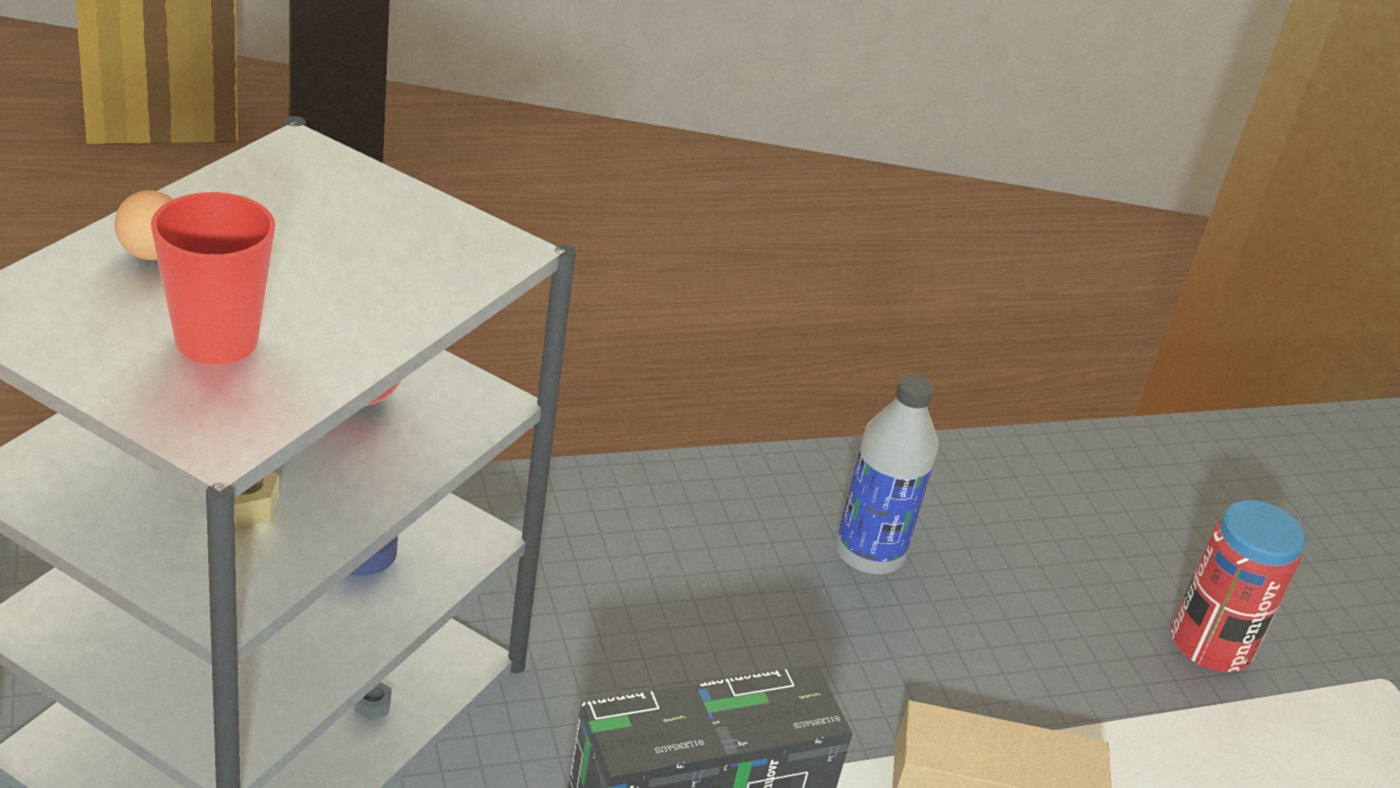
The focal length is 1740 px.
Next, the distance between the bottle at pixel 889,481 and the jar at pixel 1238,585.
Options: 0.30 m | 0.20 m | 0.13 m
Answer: 0.30 m
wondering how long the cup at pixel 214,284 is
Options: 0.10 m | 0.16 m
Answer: 0.10 m
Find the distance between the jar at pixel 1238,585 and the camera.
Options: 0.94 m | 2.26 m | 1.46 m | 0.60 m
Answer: 1.46 m
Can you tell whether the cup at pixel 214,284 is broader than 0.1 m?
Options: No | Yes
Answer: No
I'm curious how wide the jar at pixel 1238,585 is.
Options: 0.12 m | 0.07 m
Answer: 0.07 m
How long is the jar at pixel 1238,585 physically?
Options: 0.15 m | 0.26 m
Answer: 0.15 m
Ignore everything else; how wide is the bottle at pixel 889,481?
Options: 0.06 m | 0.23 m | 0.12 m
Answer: 0.06 m
